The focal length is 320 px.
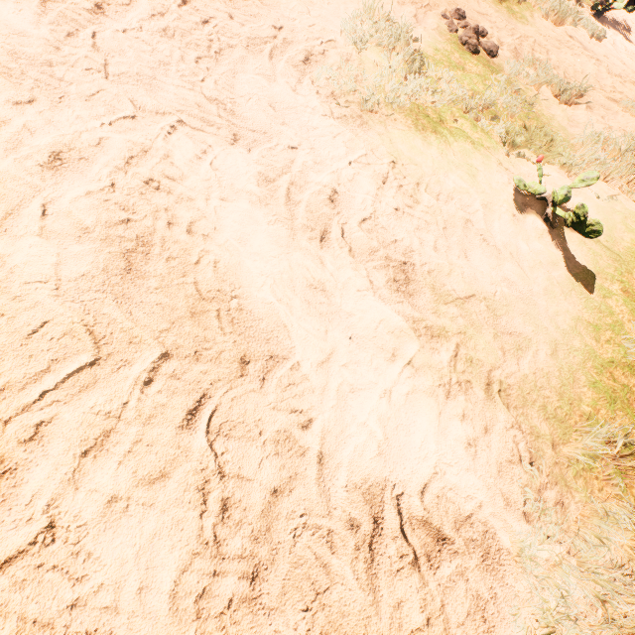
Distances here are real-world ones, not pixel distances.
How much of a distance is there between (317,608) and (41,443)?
3.51 ft

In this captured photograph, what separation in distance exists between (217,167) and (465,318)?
64.1 inches

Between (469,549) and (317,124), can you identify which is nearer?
(469,549)

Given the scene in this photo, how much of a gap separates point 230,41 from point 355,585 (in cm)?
325

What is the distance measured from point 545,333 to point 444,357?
76cm

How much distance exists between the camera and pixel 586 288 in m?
2.21

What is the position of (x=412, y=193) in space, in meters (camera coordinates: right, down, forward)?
(0.63, -0.82, 2.10)

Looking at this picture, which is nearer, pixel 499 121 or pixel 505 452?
pixel 505 452

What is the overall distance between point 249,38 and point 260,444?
2842mm

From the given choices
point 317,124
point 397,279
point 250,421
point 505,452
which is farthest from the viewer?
point 317,124

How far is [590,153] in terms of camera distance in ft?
9.46

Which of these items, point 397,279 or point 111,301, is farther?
point 397,279

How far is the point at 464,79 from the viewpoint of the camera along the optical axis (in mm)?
3086

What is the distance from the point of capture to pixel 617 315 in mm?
2146

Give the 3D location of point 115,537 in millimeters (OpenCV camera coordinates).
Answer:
(-635, 692, 999)

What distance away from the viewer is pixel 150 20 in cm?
215

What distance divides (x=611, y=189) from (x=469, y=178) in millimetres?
1563

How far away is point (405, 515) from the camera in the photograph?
4.11ft

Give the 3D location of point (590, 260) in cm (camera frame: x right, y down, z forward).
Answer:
(201, -42, 233)

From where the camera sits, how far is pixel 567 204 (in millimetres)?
2607

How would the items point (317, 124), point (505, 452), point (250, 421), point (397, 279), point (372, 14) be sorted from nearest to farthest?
1. point (250, 421)
2. point (505, 452)
3. point (397, 279)
4. point (317, 124)
5. point (372, 14)

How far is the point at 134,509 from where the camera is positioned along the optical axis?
3.38 ft

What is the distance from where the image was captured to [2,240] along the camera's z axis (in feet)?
4.25
